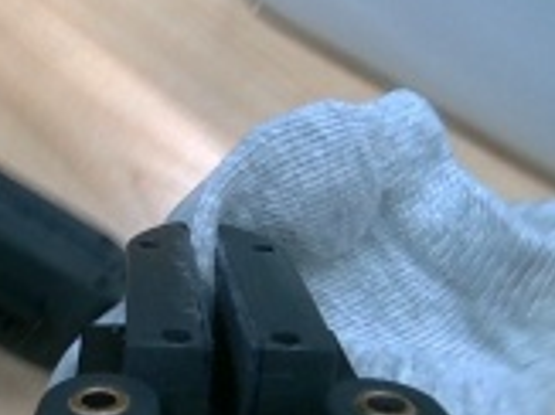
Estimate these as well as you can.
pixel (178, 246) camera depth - 0.097 m.
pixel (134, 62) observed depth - 0.206 m.
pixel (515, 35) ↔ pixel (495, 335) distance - 0.069 m.
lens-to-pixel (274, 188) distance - 0.111 m.
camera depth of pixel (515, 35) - 0.170 m.
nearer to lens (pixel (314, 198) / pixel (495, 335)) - Pixel (314, 198).
